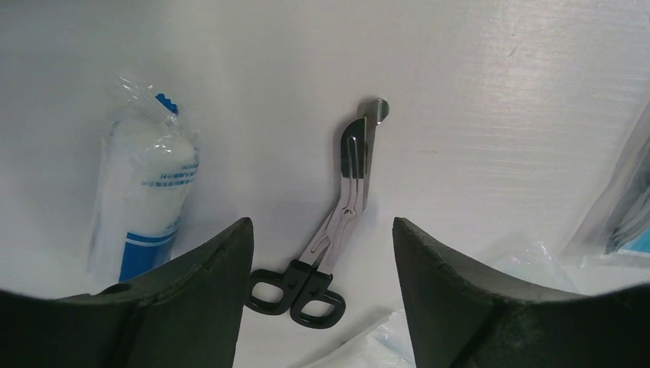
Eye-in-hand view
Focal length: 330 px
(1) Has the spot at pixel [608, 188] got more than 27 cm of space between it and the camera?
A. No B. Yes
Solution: A
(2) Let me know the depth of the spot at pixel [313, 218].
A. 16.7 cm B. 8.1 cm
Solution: A
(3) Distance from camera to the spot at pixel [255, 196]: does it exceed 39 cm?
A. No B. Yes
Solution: A
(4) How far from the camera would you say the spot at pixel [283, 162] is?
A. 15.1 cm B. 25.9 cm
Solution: A
